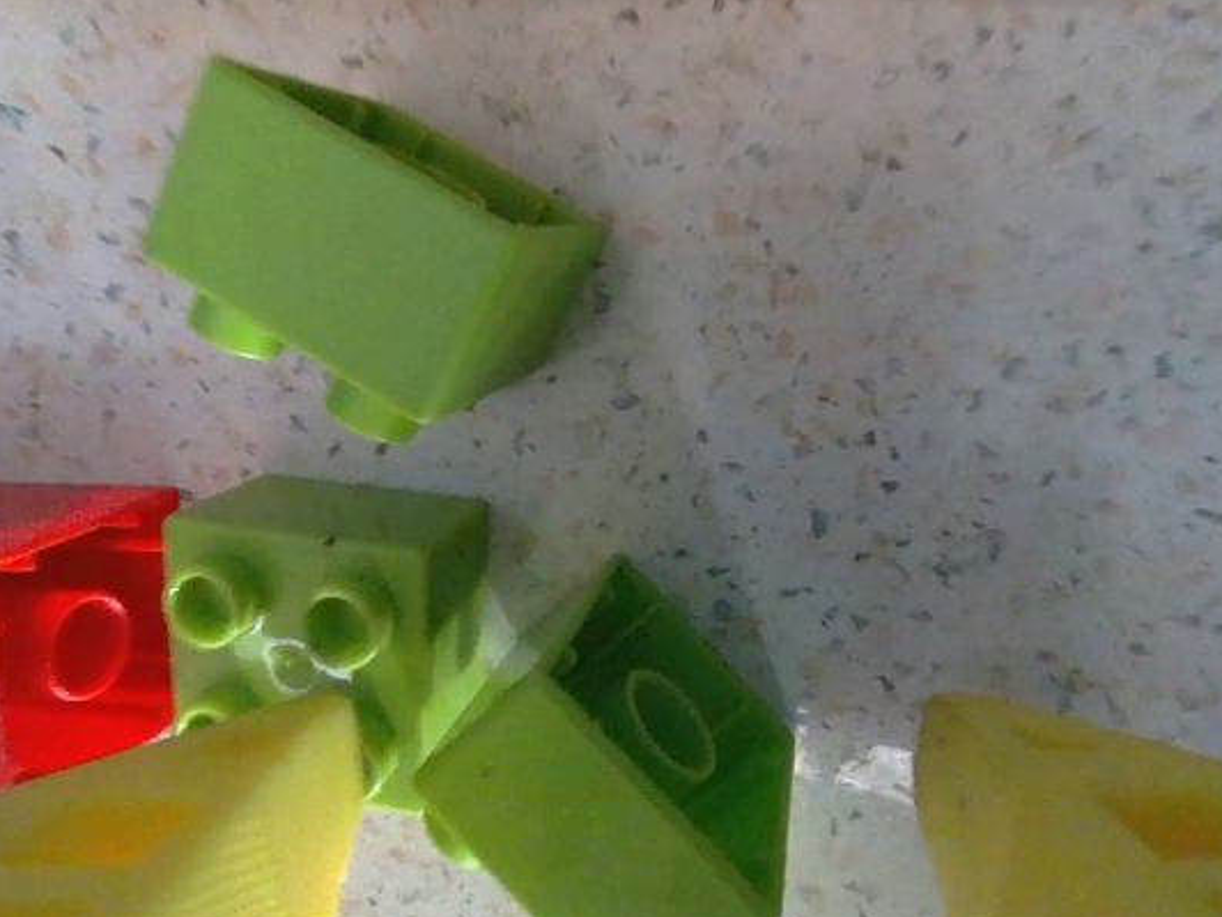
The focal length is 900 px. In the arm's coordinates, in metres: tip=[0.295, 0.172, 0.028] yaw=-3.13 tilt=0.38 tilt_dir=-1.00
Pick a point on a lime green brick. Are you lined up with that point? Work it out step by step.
Lime green brick: at (616, 787)
Going straight down, the gripper lands at: (637, 740)
Gap right in the image ≈ 0.003 m
Gap up in the image ≈ 0.009 m (as if seen from straight overhead; perspective puts the point's pixel below the landing spot)
Image right, in the arm's axes = (cos(yaw), sin(yaw)) = (cos(-3.13), sin(-3.13)) = (-1.000, -0.012)
Image up, in the arm's axes = (-sin(yaw), cos(yaw)) = (0.012, -1.000)
Move = gap right · image right + gap up · image up = 0.003 · (-1.000, -0.012) + 0.009 · (0.012, -1.000) = (-0.003, -0.009) m
Goal = tip + move = (0.295, 0.172) + (-0.003, -0.009) = (0.292, 0.163) m
Distance to move = √((-0.003)² + (-0.009)²) = 0.009 m
Lined up (within 0.02 m)? 0.009 < 0.02, so yes
